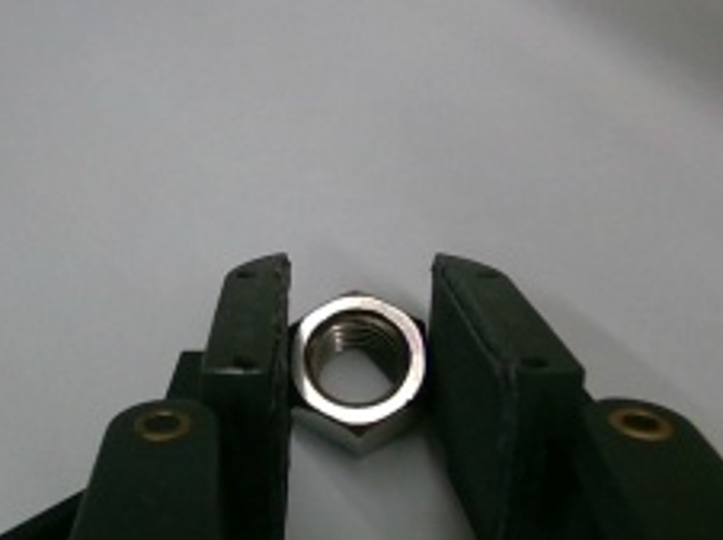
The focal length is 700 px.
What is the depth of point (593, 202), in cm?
12.3
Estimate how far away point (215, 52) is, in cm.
15.2
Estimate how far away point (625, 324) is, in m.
0.11
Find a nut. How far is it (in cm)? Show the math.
Position in the image: (356, 324)
Edge pixels: (358, 295), (358, 452)
Apparent size = 452 − 295 = 157 px
Physical size ≈ 2.1 cm
Distance = focal length × physical size / apparent size = 700 × 2.1 / 157 = 9.4 cm
